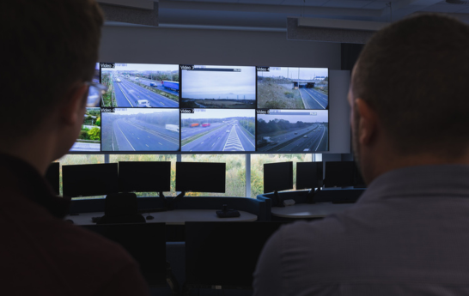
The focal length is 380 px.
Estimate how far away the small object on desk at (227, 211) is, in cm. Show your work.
Endpoints: (215, 213), (239, 212)
True size ≈ 27.9 cm
Size in the image = √((239 − 215)² + (213 − 212)²) = 24 px
Distance = focal length × true size ÷ size in the image = 380 × 27.9 ÷ 24 = 441.8 cm
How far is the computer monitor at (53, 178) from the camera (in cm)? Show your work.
Endpoints: (56, 162), (56, 194)
True size ≈ 35.9 cm
Size in the image = 194 − 162 = 32 px
Distance = focal length × true size ÷ size in the image = 380 × 35.9 ÷ 32 = 426.3 cm
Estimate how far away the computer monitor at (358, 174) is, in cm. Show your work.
Endpoints: (354, 161), (355, 187)
True size ≈ 37.8 cm
Size in the image = √((355 − 354)² + (187 − 161)²) = 26 px
Distance = focal length × true size ÷ size in the image = 380 × 37.8 ÷ 26 = 552.5 cm
